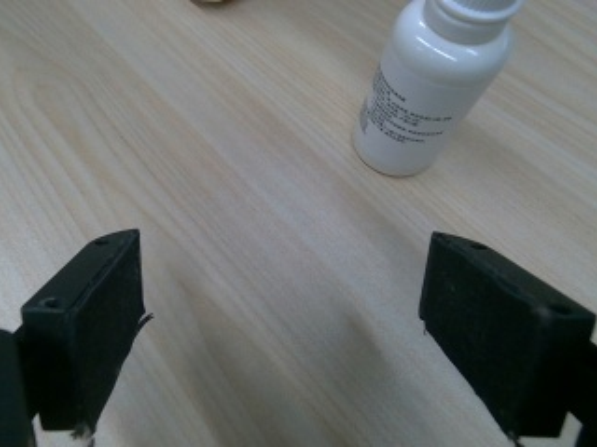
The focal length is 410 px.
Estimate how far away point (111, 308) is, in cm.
7.6
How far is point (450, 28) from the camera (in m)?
0.096
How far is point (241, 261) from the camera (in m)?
0.130
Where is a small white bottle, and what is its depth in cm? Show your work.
Pixel: (430, 84)
Edge pixels: (380, 58), (477, 97)
Size in the image = sqrt((477 - 380)**2 + (97 - 58)**2) = 105 px
Physical size ~ 2.8 cm
Distance = focal length * physical size / size in the image = 410 * 2.8 / 105 = 10.9 cm
